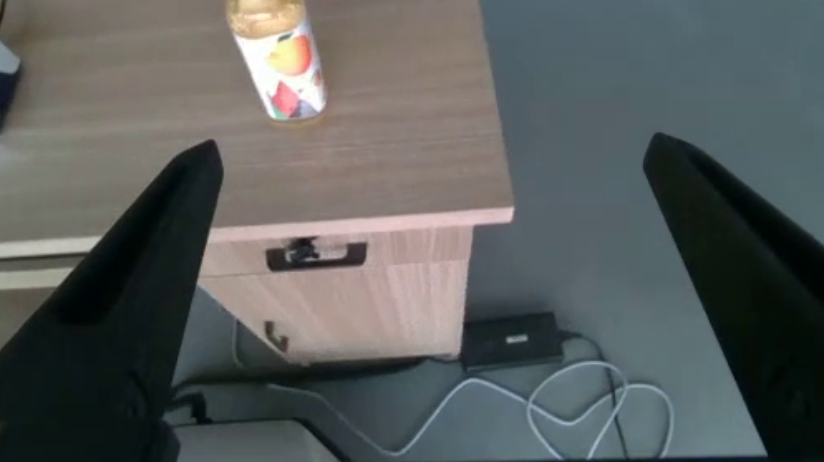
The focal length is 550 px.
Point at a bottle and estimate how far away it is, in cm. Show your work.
Pixel: (269, 27)
Opposite edges: (236, 40), (308, 20)
Size in the image = √((308 - 236)² + (40 - 20)²) = 75 px
Real size ≈ 5.9 cm
Distance from the camera = focal length · real size / size in the image = 550 · 5.9 / 75 = 43.3 cm
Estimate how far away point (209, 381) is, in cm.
111.2
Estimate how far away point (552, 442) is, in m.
1.016
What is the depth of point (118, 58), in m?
0.610
